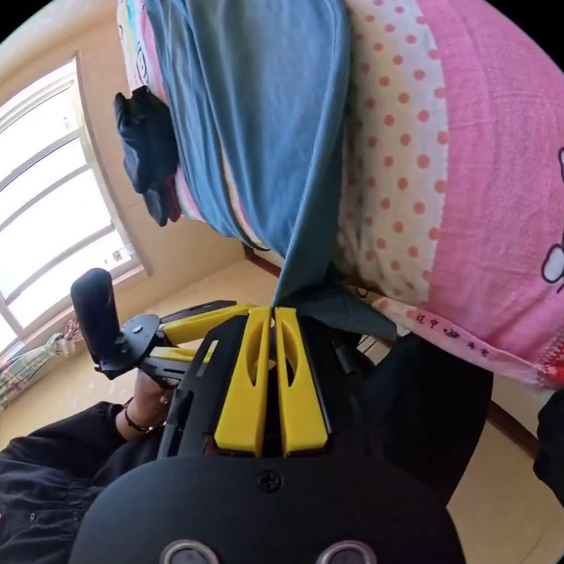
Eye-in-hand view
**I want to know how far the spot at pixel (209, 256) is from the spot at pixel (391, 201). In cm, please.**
about 164.6 cm

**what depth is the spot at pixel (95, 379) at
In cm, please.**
about 92.8 cm

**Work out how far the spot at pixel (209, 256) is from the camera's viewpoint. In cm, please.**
about 163.2 cm

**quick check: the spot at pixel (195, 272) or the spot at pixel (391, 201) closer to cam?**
the spot at pixel (391, 201)

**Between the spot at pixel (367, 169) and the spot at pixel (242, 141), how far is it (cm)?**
about 14.5 cm

